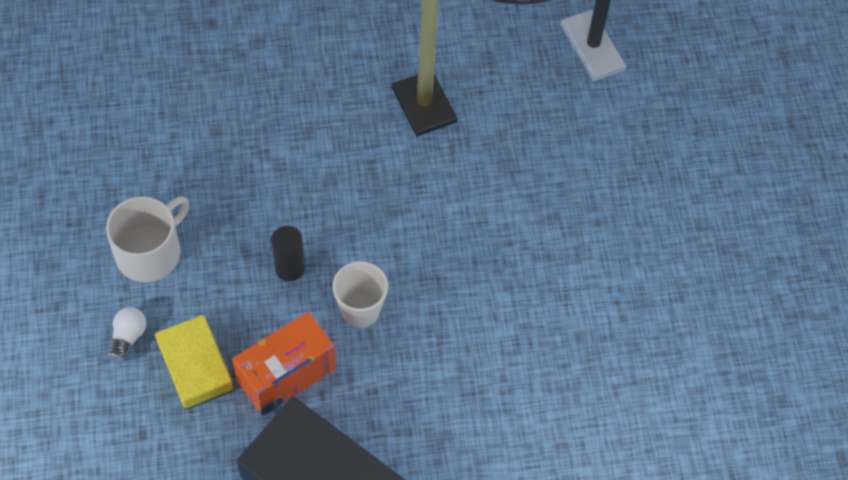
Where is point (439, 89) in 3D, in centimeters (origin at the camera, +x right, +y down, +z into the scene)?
(2.3, -22.2, 215.9)

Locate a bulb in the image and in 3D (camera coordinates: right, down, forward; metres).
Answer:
[125, 333], at (-0.395, 0.124, 1.933)

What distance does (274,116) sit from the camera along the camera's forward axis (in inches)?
84.46

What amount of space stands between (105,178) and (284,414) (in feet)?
1.56

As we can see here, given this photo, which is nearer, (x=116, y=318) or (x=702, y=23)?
(x=116, y=318)

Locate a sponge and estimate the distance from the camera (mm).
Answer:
(194, 362), 1918 mm

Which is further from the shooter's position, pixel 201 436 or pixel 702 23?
pixel 702 23

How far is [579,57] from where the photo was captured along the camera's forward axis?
7.261 feet

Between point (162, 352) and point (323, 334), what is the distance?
21.7 centimetres

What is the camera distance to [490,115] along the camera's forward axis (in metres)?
2.16

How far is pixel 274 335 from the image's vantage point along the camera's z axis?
6.212ft

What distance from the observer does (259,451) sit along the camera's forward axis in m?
1.83

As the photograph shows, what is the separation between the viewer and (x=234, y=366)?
1898 mm

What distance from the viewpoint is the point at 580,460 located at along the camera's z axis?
6.255 feet

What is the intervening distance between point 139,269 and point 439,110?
1.627 feet

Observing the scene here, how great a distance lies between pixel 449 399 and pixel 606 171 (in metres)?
0.43

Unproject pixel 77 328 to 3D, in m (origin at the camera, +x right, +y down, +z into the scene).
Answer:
(-0.468, 0.119, 1.973)

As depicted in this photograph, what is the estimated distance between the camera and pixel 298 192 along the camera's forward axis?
2085 mm

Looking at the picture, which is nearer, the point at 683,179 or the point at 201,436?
the point at 201,436
